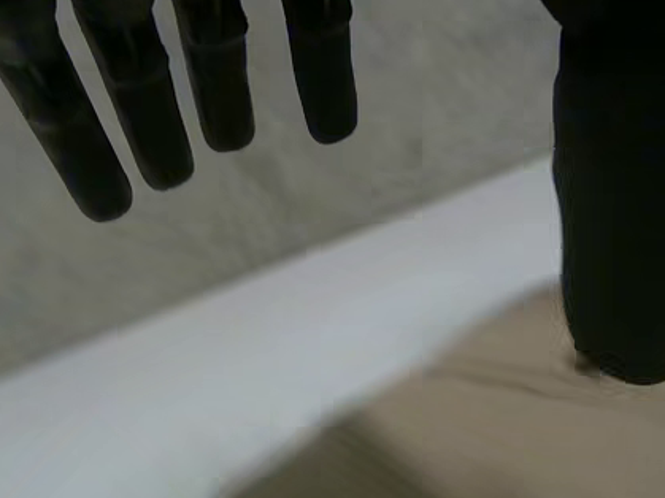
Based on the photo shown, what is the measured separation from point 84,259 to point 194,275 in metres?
0.107

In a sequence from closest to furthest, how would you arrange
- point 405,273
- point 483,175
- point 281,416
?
1. point 281,416
2. point 405,273
3. point 483,175

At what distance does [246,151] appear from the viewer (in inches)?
25.33

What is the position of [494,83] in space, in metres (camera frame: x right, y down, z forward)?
(0.189, -0.193, 0.751)

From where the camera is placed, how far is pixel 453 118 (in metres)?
0.735

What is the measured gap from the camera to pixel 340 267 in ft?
2.014

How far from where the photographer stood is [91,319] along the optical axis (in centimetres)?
60.5

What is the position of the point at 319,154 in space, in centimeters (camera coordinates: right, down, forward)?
(-1.4, -10.0, 67.5)

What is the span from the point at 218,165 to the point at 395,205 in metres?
0.210

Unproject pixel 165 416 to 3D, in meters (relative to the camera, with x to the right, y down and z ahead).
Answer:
(-0.118, 0.118, 0.429)

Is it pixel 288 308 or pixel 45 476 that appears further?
pixel 288 308

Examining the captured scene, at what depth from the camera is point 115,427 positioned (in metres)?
0.431

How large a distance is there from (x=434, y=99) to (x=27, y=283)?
47.0 centimetres

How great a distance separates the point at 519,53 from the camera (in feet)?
2.488

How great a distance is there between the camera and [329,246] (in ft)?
2.261

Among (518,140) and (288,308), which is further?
(518,140)

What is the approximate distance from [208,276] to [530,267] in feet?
1.069

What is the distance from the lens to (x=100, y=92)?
0.577 meters

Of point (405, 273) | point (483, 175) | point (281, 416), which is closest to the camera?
point (281, 416)

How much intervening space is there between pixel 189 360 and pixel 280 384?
11.5cm

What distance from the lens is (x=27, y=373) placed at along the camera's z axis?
575 millimetres

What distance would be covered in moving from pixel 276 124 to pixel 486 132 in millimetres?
262

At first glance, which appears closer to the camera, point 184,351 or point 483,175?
point 184,351
